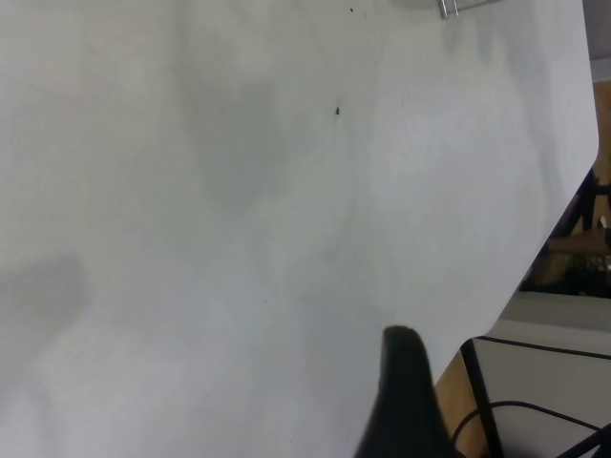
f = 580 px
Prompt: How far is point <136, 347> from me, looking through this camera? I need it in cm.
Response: 26.2

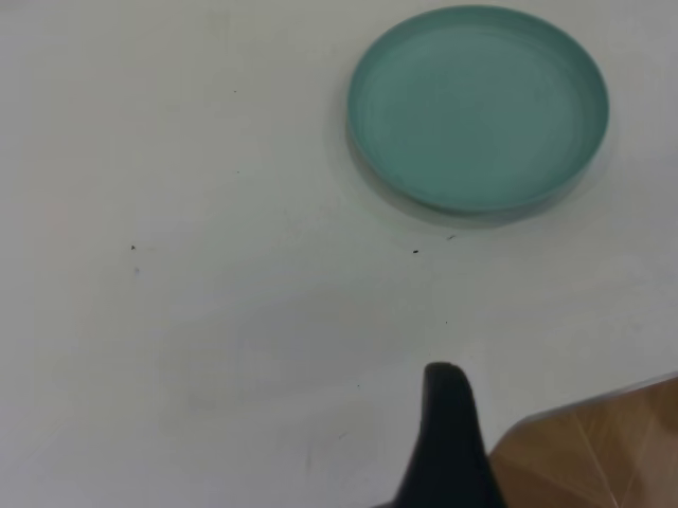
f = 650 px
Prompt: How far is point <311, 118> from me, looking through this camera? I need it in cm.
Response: 53.1

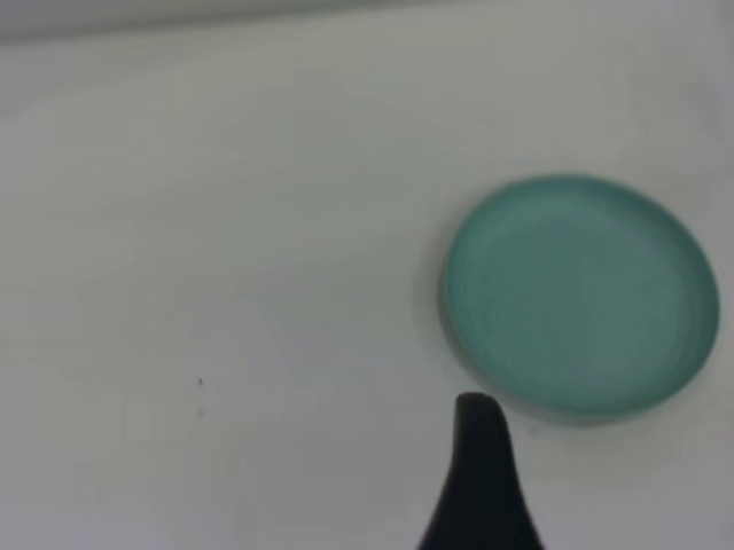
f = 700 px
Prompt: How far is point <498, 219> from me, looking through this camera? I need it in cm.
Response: 55.1

